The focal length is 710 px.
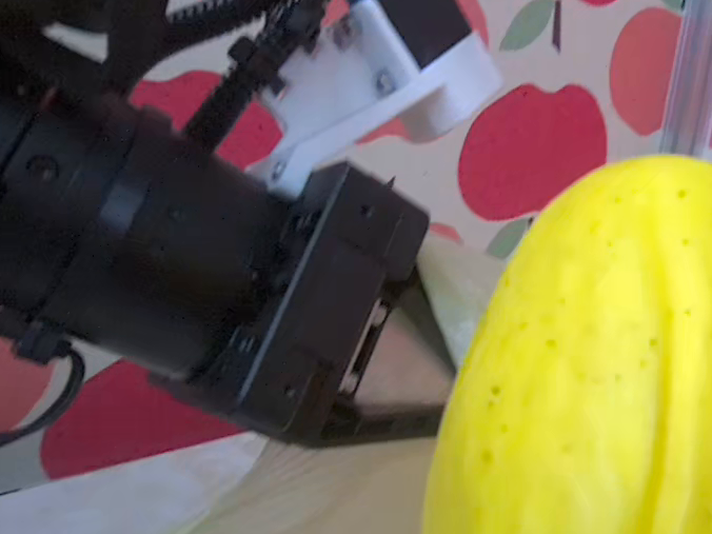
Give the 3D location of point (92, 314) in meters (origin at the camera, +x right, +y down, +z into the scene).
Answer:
(-0.058, 0.011, 0.195)

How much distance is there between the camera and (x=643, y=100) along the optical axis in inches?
28.82

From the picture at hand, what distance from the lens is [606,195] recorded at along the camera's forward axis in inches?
2.93

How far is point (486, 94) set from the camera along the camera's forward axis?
0.242 metres

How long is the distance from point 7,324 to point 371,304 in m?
0.082

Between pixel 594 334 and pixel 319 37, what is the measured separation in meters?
0.182

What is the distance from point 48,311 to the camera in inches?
7.61

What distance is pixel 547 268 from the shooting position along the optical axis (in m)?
0.073

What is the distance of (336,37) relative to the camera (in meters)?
0.231

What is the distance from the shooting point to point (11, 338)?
0.200 m

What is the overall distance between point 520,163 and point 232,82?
20.27 inches

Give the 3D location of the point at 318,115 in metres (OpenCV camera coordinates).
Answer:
(-0.008, -0.043, 0.230)

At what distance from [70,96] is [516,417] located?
0.152m

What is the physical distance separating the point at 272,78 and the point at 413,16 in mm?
46

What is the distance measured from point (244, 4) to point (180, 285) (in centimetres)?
8.5

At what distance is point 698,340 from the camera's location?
61 mm

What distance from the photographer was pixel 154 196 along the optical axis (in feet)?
0.627

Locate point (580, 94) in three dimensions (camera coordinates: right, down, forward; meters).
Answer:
(0.229, -0.166, 0.696)
